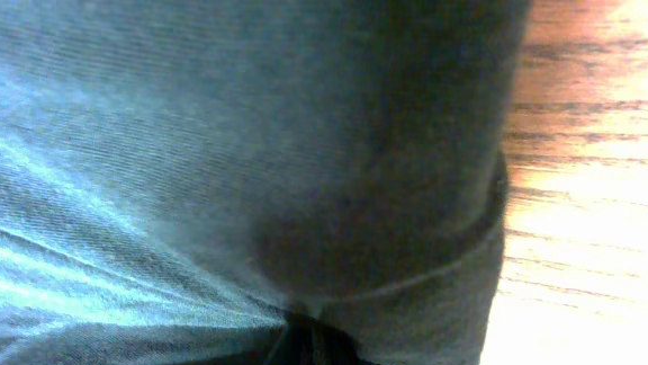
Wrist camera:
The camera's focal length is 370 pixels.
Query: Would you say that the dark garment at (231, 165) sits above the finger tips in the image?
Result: yes
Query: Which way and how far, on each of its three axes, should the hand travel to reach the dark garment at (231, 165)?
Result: left: 0.01 m, up: 0.05 m and back: 0.01 m
